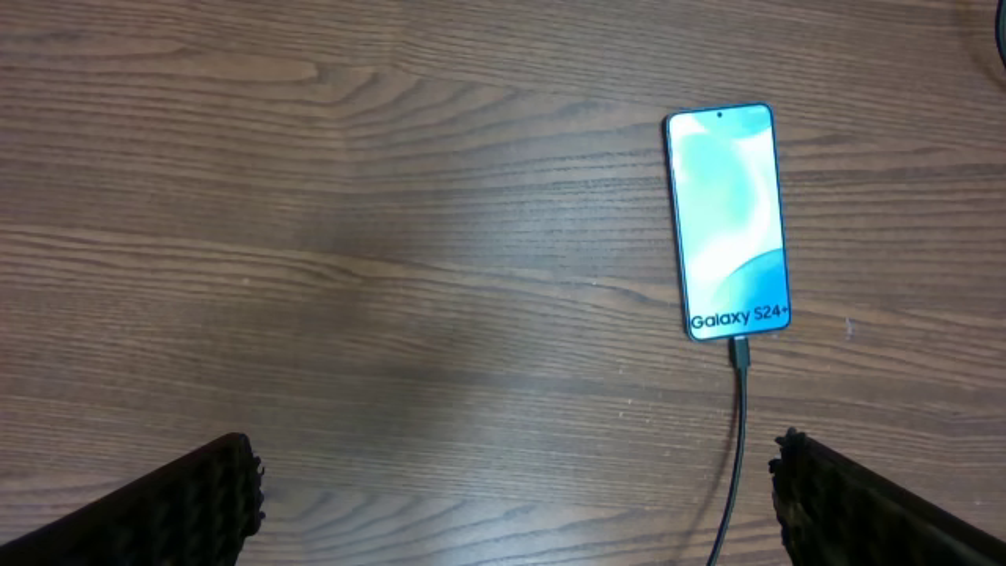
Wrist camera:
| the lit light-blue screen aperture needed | 73 millimeters |
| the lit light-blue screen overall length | 153 millimeters |
